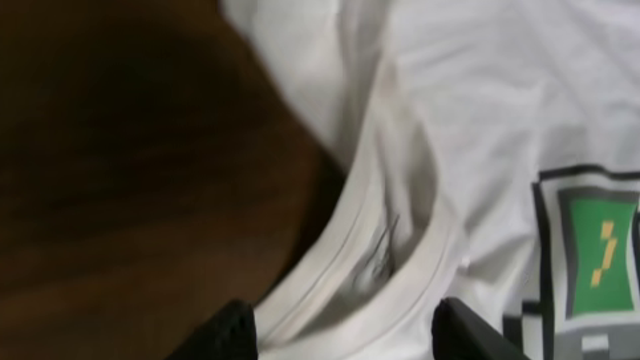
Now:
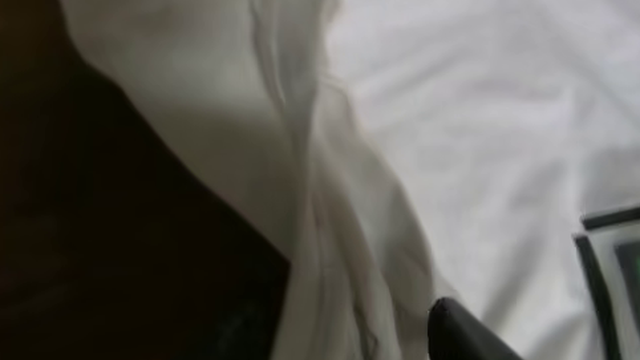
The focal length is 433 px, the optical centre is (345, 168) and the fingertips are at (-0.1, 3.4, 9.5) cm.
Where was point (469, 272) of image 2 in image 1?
[459, 193]
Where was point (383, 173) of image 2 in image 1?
[410, 118]
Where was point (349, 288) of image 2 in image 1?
[383, 186]
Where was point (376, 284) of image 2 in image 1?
[400, 186]
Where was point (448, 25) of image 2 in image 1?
[464, 25]
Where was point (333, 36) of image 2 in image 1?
[393, 22]
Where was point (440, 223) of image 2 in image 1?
[443, 158]
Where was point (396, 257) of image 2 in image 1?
[413, 173]
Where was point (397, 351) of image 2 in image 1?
[409, 227]
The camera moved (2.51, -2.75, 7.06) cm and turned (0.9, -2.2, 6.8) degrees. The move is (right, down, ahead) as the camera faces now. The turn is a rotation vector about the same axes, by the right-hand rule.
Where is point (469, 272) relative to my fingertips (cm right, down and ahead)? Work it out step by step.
Same point in image 1: (459, 193)
Lens distortion: small
Without the rotation = (459, 193) rotated by (-0.9, 2.2, -6.8) degrees = (480, 185)
Disparity in y = 185 - 272 = -87 px
Pixels from centre = 185 - 168 = 17 px
Depth = (focal length · move down - pixels from centre · move ahead) / disparity = (433 · (-2.75) - 17 · 7.06) / (-87) = (-1190.75 - 120.02) / (-87) = -1310.77 / (-87) = 15.1 cm
Right of the camera = (x - centre x) · depth / focal length = (469 - 345) · 15.1 / 433 = 4.3 cm
Down from the camera = (y - centre y) · depth / focal length = (272 - 168) · 15.1 / 433 = 3.6 cm
Offset = (right, down, depth) - fingertips = (4.3, 3.6, 15.1) - (-0.1, 3.4, 9.5) = (4.4, 0.2, 5.6) cm
Is that point where the fingertips would close? no
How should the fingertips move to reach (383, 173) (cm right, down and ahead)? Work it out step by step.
Same point in image 1: (410, 118)
Lens distortion: small
Without the rotation = (410, 118) rotated by (-0.9, 2.2, -6.8) degrees = (421, 116)
Disparity in y = 116 - 173 = -57 px
Pixels from centre = 116 - 168 = -52 px
Depth = (focal length · move down - pixels from centre · move ahead) / disparity = (433 · (-2.75) - (-52) · 7.06) / (-57) = (-1190.75 - (-367.12)) / (-57) = -823.63 / (-57) = 14.4 cm
Right of the camera = (x - centre x) · depth / focal length = (383 - 345) · 14.4 / 433 = 1.3 cm
Down from the camera = (y - centre y) · depth / focal length = (173 - 168) · 14.4 / 433 = 0.2 cm
Offset = (right, down, depth) - fingertips = (1.3, 0.2, 14.4) - (-0.1, 3.4, 9.5) = (1.4, -3.2, 4.9) cm
Is that point where the fingertips would close? no
